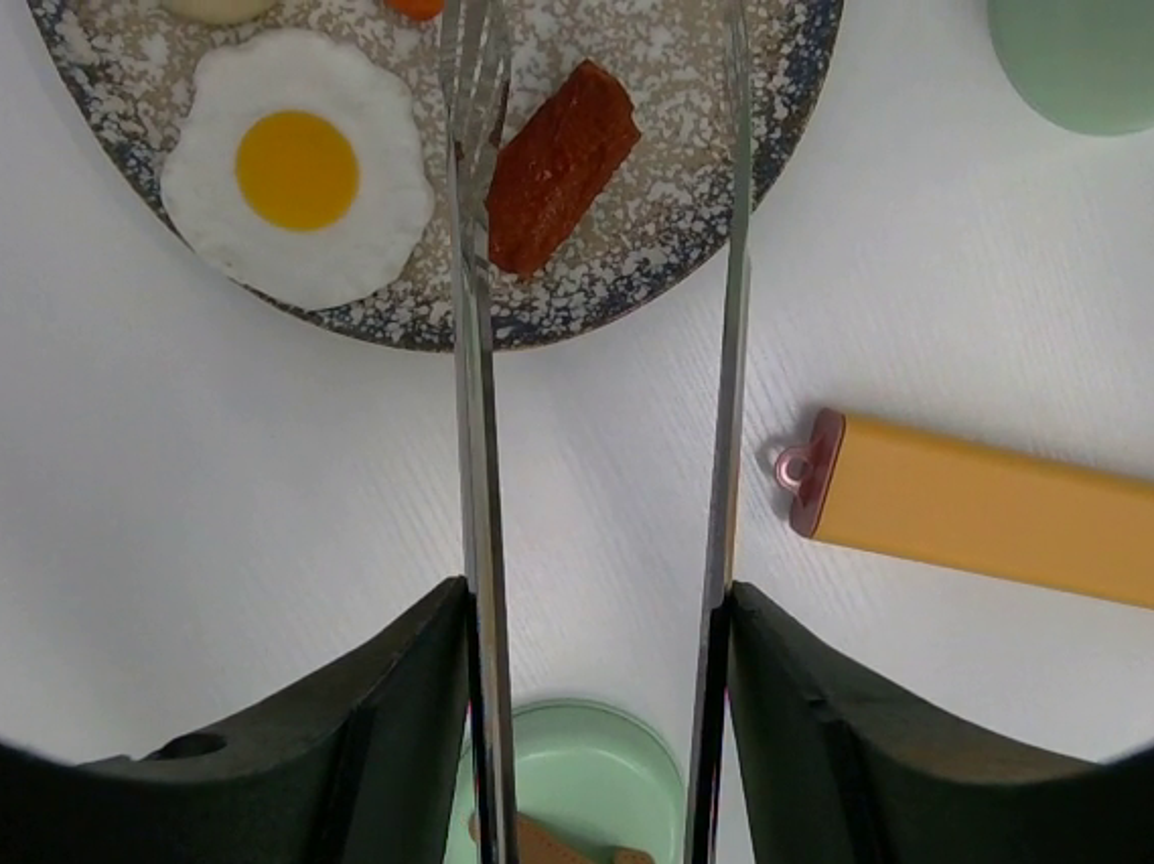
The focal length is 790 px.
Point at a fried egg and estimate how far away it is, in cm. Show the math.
Pixel: (293, 177)
Edges: (259, 291), (348, 47)
Size in pixels = √((348 − 259)² + (291 − 47)²) = 260 px
Physical size ≈ 8.9 cm
Distance from the camera = focal length × physical size / size in pixels = 790 × 8.9 / 260 = 27.0 cm
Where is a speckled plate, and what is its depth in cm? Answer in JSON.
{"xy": [126, 59], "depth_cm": 26.3}
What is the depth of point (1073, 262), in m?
0.314
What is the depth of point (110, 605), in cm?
31.7
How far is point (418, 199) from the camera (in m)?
0.280
